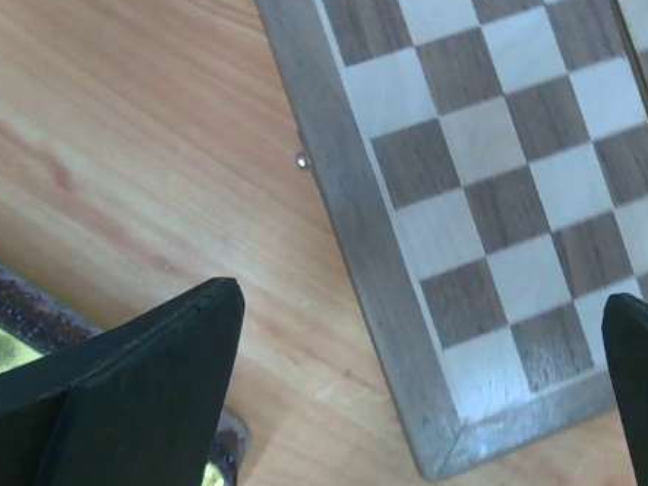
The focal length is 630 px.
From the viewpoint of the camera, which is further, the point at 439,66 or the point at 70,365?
the point at 439,66

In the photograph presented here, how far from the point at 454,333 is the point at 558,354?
4.6cm

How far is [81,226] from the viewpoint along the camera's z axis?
0.937 ft

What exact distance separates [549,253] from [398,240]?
0.212 ft

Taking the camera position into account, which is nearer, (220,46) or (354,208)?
(354,208)

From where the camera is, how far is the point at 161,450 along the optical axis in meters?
0.114

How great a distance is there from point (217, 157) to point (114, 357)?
0.191 meters

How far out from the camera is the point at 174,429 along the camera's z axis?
0.391 ft

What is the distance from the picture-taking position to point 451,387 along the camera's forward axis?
260 millimetres

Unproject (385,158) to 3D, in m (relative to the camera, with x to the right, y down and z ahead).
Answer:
(0.026, -0.035, 0.259)

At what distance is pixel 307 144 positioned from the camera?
26.0cm

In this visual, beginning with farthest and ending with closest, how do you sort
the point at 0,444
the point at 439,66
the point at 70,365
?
1. the point at 439,66
2. the point at 70,365
3. the point at 0,444

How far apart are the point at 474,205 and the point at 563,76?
0.068m

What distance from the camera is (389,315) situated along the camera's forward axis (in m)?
0.260

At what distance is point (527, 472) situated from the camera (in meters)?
0.285

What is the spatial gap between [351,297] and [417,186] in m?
0.060

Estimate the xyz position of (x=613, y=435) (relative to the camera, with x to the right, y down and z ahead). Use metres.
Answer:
(0.137, 0.092, 0.285)

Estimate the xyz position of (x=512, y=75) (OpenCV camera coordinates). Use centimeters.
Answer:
(8.0, -7.1, 25.6)

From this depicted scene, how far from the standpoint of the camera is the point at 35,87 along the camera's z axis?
28.5 cm

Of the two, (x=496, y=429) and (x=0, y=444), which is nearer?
(x=0, y=444)

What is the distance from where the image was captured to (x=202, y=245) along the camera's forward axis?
0.285m

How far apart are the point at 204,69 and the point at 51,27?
0.213 feet

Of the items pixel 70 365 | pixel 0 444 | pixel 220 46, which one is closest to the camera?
pixel 0 444
